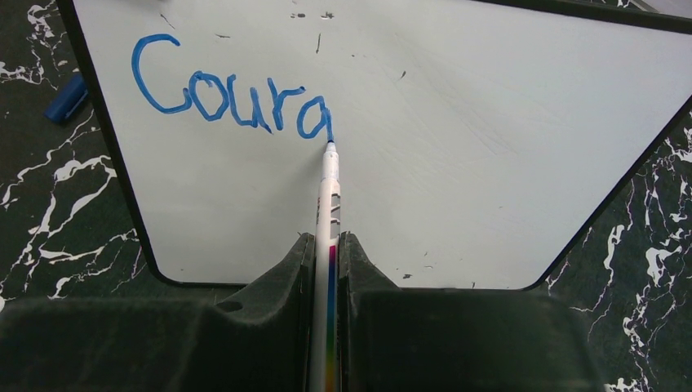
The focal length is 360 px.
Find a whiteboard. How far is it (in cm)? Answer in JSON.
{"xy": [496, 106], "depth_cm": 17.8}
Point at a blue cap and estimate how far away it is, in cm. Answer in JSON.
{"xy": [64, 106], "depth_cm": 27.3}
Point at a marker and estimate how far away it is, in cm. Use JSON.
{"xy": [325, 281], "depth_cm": 12.3}
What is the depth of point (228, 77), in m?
0.16
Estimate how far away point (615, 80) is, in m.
0.17
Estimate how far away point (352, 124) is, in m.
0.18
